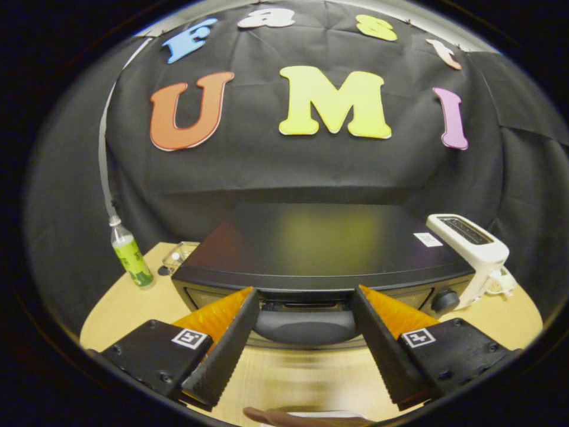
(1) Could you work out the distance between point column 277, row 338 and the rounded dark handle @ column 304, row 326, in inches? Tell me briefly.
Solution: roughly 1.0 inches
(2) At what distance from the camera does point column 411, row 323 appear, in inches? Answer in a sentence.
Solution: Point column 411, row 323 sits about 2.8 inches away.
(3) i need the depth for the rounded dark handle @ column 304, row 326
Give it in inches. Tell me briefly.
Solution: Around 4.8 inches.
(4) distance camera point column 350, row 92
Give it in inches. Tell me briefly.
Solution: Roughly 18.4 inches.
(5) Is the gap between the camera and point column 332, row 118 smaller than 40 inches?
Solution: Yes
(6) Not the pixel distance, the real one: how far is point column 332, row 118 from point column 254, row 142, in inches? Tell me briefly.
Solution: About 9.3 inches.
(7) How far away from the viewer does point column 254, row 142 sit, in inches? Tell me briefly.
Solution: About 19.9 inches from the camera.
